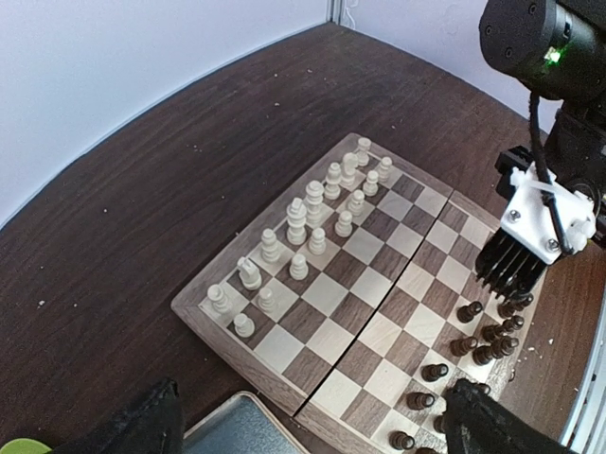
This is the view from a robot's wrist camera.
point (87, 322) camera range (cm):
26.7
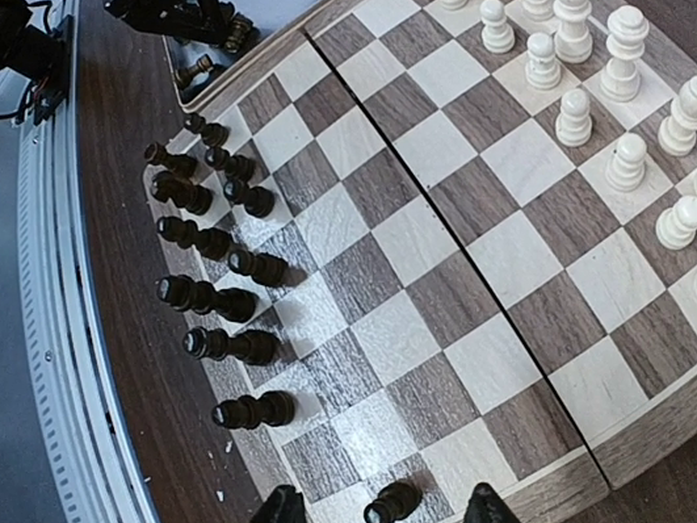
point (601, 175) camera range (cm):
15.8
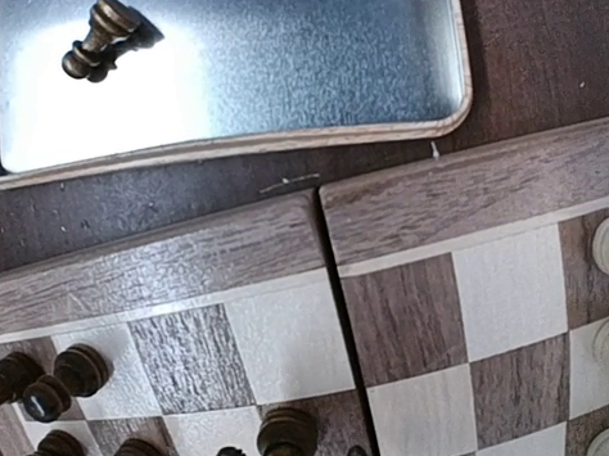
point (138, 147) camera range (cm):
12.8
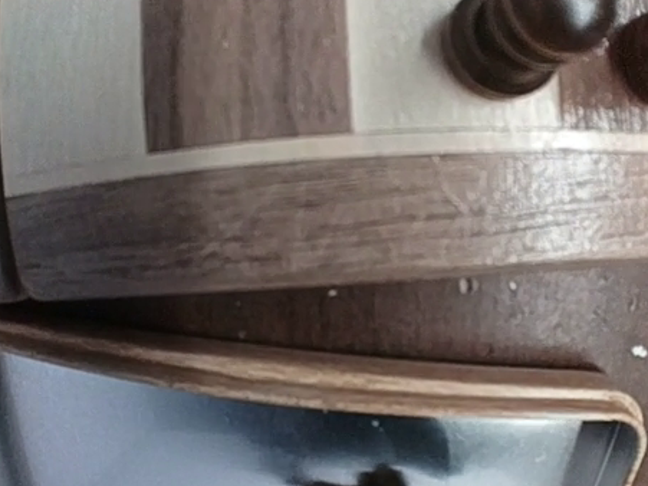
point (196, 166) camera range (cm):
6.6
